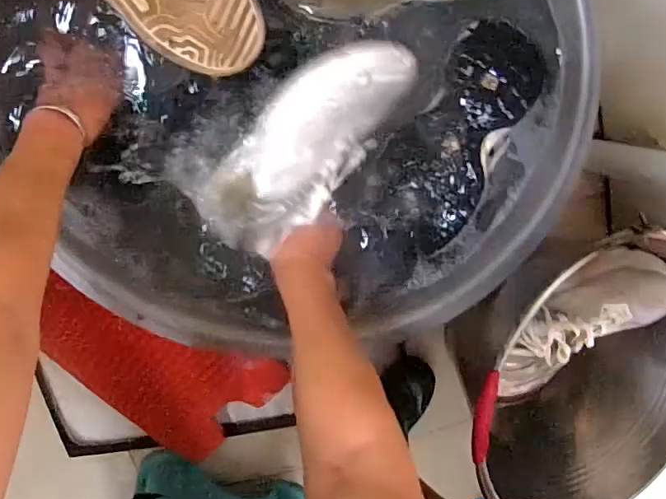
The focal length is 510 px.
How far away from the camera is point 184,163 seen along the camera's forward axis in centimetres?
45.1

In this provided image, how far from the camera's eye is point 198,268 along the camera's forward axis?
50.8cm

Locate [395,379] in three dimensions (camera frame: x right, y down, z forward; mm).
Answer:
(95, 183, 707)

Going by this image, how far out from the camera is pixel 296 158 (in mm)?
481

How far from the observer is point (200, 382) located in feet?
2.20

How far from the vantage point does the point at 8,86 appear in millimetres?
407

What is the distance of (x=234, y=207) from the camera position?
0.51m

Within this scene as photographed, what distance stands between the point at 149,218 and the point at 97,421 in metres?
0.41

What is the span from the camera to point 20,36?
408 millimetres

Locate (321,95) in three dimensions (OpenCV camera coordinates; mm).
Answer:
(-6, -139, 448)

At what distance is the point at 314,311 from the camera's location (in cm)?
44.6

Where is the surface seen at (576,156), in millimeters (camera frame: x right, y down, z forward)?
(285, -106, 526)

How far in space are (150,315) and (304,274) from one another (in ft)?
0.54

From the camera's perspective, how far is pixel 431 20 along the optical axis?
0.49m

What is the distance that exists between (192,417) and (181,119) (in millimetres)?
433
